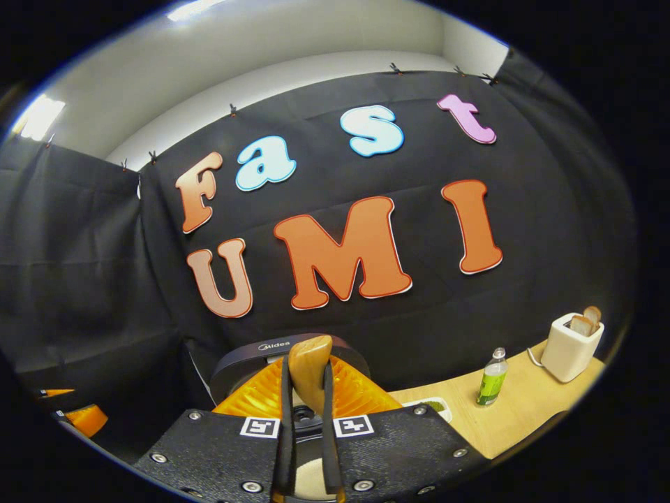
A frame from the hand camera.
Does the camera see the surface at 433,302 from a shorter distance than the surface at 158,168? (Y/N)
Y
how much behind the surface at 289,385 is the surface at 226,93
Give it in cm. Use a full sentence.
Behind the surface at 289,385, at a greater camera distance, sits the surface at 226,93, by 67.3 centimeters.
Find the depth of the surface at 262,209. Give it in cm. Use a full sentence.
Seen from the camera, the surface at 262,209 lies at a depth of 68.0 centimeters.
